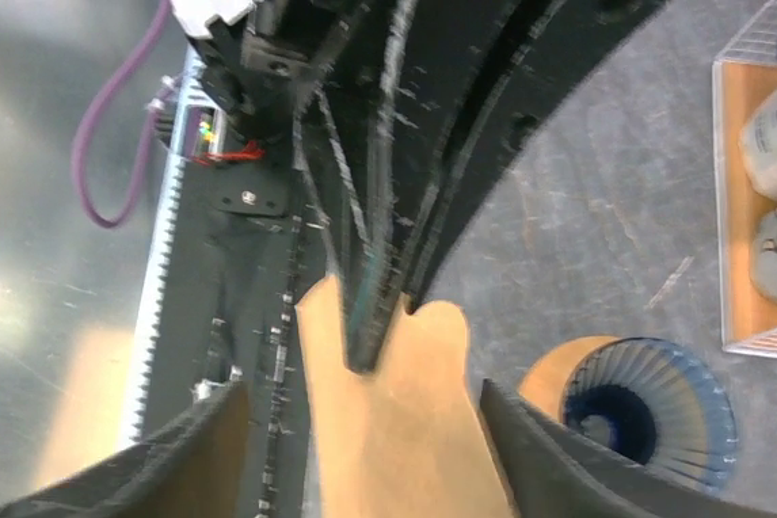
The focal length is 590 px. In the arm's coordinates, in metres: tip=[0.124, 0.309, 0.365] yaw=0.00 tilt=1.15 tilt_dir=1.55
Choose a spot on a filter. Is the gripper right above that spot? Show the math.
Filter: at (646, 400)
Spot straight below the gripper: (361, 406)
Error right in the image ≈ 0.176 m
Error up in the image ≈ 0.025 m
Image right, in the arm's axes = (cos(yaw), sin(yaw)) = (cos(0.00), sin(0.00)) = (1.000, 0.000)
Image up, in the arm's axes = (-sin(yaw), cos(yaw)) = (0.000, 1.000)
Move = error right × image right + error up × image up = 0.176 × (1.000, 0.000) + 0.025 × (0.000, 1.000) = (0.176, 0.025) m
Goal = tip + move = (0.124, 0.309) + (0.176, 0.025) = (0.300, 0.334) m
Length of the move = √(0.176² + 0.025²) = 0.178 m
Lined up (within 0.02 m)? 0.178 ≥ 0.02, so no
